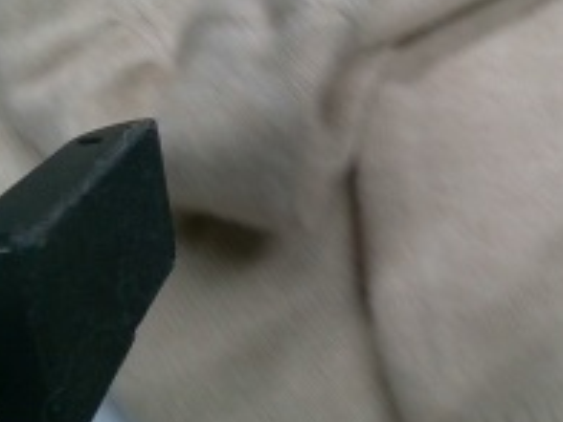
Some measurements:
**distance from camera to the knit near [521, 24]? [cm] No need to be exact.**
17

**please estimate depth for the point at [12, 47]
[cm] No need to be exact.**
16

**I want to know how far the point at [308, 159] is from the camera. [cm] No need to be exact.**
14

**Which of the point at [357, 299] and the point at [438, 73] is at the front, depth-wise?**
point at [357, 299]

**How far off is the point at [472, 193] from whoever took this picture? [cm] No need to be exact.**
14

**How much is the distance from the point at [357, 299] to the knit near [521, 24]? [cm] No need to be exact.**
10

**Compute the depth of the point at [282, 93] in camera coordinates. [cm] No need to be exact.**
13

